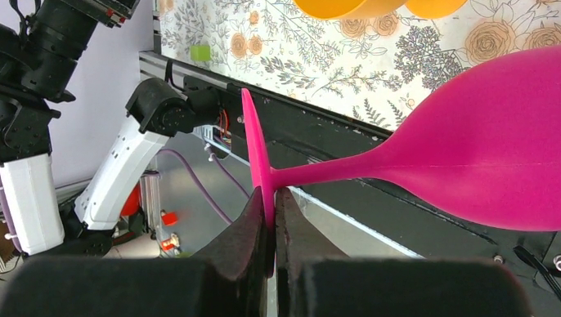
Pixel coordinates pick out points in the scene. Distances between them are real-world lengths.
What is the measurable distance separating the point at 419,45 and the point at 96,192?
0.500 metres

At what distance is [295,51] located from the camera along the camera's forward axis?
479mm

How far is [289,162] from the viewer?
0.539 meters

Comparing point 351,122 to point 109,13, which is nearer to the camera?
point 109,13

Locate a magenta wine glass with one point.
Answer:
(530, 154)

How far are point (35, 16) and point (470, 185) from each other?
455mm

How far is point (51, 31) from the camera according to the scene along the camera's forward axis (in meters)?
0.384

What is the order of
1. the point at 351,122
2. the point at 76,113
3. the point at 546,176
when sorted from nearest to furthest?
the point at 546,176
the point at 351,122
the point at 76,113

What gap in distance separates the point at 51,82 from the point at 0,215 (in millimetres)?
468

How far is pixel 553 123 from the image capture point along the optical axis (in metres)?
0.111

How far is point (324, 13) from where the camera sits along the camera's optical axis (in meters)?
0.248

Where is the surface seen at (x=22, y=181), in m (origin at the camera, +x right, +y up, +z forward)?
(-0.323, -0.029, 0.434)

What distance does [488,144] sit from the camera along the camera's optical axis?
11.7 centimetres

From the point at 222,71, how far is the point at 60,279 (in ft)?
1.971

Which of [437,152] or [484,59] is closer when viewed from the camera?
[437,152]

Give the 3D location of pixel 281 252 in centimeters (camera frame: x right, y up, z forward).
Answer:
(0.0, -2.2, 8.4)

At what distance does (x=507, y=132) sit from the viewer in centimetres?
11.5

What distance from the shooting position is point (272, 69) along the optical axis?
1.700ft
